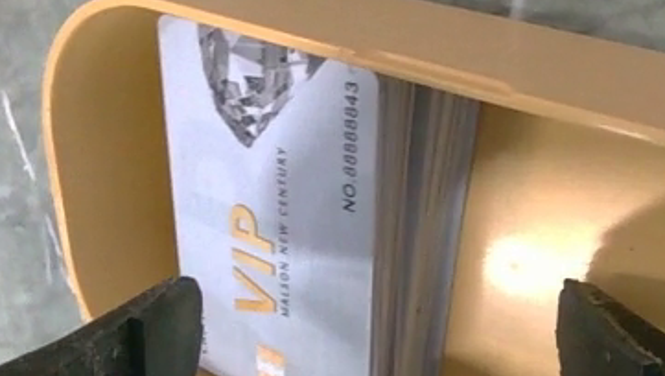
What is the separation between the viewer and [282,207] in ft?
0.505

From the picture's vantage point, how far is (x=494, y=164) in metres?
0.156

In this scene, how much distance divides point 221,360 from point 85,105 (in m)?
0.064

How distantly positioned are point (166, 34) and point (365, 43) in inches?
2.08

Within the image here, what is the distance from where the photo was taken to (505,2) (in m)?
0.147

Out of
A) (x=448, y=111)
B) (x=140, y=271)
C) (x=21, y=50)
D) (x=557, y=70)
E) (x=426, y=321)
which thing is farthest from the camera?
(x=21, y=50)

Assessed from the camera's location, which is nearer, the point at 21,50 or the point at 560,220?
the point at 560,220

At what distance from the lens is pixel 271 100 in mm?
145

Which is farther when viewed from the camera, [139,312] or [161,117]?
[161,117]

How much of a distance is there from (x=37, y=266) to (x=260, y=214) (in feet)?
0.545

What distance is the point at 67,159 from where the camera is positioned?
17.8cm

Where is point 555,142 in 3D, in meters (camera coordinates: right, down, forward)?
(0.042, -0.009, 0.148)

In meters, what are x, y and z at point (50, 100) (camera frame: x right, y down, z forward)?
(-0.057, -0.018, 0.170)

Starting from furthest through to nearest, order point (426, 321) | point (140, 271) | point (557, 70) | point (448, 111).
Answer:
1. point (140, 271)
2. point (426, 321)
3. point (448, 111)
4. point (557, 70)

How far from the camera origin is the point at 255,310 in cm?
17.2

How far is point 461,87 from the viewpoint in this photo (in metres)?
0.108

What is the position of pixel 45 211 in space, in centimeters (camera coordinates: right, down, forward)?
(-9.6, 0.8, 27.9)

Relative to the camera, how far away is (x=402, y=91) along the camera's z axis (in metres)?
0.135

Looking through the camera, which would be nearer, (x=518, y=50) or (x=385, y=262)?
(x=518, y=50)

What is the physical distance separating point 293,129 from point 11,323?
22.8cm

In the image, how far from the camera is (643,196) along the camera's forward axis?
0.141 m

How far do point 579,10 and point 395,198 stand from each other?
4.7 centimetres

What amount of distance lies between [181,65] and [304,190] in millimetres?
35
